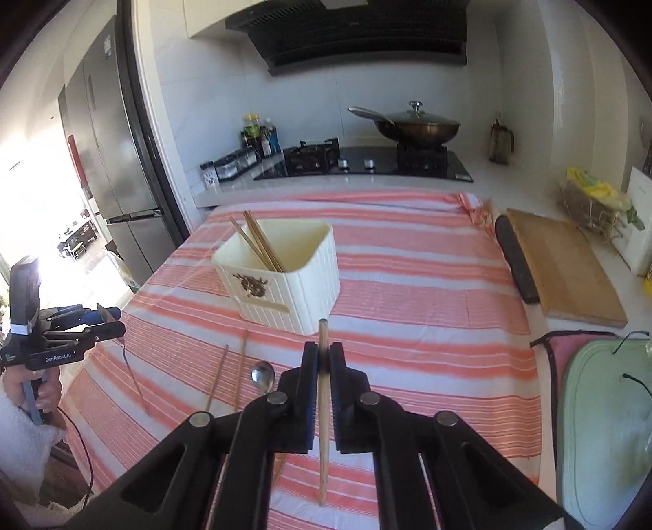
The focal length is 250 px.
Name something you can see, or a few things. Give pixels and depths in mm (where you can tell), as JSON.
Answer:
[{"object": "cream utensil holder", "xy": [281, 277], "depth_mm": 299}, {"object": "cutting board", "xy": [567, 269]}, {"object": "wooden chopstick", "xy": [323, 408]}, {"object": "small spoon", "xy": [263, 377], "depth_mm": 310}, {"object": "lidded pan", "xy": [416, 126], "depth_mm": 629}]

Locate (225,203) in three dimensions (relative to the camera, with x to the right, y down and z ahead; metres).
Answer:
(-0.350, -0.286, 0.835)

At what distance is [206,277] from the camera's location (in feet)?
1.719

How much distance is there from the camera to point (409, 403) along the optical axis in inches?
10.60

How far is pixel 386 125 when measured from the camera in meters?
0.678

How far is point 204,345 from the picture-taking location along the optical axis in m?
0.382

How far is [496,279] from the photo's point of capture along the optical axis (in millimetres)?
383

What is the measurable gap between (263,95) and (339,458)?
1444 millimetres

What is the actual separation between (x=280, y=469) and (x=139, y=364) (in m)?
0.328

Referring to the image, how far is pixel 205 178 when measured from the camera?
2.812ft

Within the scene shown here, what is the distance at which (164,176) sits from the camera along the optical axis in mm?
748

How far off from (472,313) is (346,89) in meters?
1.111

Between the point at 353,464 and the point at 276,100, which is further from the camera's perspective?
the point at 276,100

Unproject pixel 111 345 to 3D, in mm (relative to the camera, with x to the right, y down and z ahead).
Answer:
(-472, 143, 401)

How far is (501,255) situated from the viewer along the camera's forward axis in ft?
1.418

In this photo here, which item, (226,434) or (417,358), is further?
(417,358)

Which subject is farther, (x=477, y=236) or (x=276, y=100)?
(x=276, y=100)

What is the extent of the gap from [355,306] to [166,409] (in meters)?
0.348
